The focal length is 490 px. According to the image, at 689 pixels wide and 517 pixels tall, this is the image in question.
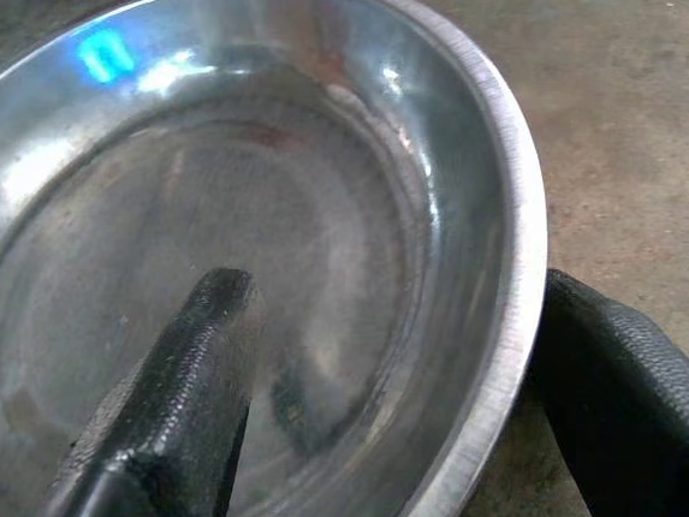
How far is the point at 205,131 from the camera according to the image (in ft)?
0.544

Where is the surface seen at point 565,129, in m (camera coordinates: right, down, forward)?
(0.058, -0.034, 0.125)

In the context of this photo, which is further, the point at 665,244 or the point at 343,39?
the point at 343,39

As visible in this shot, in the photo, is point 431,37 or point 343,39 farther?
point 343,39

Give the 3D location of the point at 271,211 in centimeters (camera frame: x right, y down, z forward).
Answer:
(-2.2, -1.4, 14.3)

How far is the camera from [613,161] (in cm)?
11.7

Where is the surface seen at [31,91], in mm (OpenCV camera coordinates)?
(-103, -55, 158)

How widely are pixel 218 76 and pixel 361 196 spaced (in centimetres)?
7.2

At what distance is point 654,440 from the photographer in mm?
61

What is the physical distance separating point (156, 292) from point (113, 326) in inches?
0.58

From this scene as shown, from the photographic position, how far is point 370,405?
4.05 inches

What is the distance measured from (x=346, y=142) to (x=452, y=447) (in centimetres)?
9.5

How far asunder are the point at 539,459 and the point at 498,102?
0.068 meters

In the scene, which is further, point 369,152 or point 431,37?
point 369,152

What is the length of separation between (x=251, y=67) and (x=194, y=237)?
59 mm

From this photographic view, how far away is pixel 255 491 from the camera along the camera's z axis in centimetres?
10.5

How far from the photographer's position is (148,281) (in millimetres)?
142

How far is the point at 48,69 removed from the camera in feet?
0.518

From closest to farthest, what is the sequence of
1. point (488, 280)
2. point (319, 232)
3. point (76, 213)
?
point (488, 280) < point (319, 232) < point (76, 213)

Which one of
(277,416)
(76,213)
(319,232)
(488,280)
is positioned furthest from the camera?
(76,213)

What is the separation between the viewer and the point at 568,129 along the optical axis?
0.125m

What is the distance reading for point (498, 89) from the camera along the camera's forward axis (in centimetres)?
9.8
